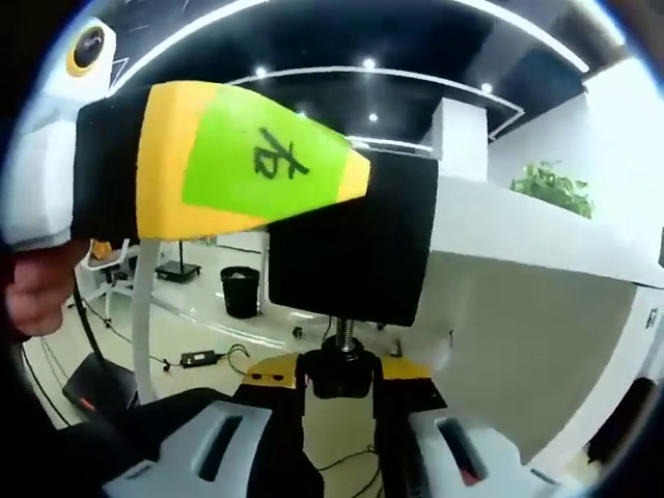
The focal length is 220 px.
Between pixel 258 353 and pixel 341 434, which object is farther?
pixel 258 353

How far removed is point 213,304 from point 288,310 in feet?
1.89

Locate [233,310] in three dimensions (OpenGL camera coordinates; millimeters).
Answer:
(-704, -405, -1272)

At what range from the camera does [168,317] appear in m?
1.04

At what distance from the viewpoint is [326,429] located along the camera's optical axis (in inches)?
23.31

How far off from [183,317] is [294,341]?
761 millimetres

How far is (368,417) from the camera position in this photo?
0.66 m

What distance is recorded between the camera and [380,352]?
1.11 metres

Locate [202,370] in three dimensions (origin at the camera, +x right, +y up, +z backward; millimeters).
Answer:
(-633, -557, -735)

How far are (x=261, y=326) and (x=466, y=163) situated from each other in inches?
123.49

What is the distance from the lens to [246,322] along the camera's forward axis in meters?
1.24

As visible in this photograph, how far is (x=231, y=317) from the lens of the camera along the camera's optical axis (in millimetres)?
1250

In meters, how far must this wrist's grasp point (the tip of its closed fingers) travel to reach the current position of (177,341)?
1.25

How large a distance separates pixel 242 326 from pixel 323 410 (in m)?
0.75

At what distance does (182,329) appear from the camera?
979 mm

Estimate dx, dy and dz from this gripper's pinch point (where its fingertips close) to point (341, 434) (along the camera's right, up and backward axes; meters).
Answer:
(-0.010, -0.607, -0.447)

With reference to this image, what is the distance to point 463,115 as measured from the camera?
2435 mm

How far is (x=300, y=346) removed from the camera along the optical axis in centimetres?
109.8

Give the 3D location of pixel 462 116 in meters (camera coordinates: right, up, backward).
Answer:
(1.780, 1.953, -2.440)

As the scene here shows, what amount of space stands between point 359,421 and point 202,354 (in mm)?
778

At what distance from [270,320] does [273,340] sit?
9.24 inches

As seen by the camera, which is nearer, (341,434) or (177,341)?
(341,434)
